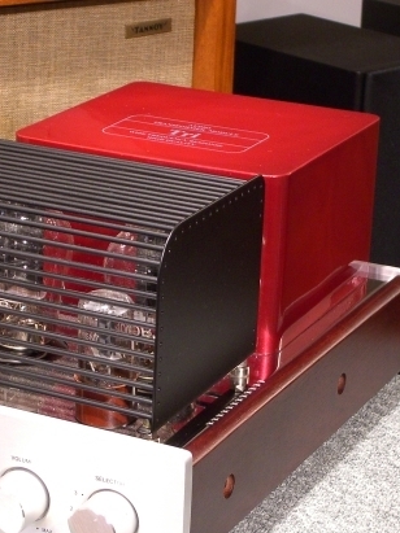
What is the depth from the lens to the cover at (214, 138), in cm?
120.3
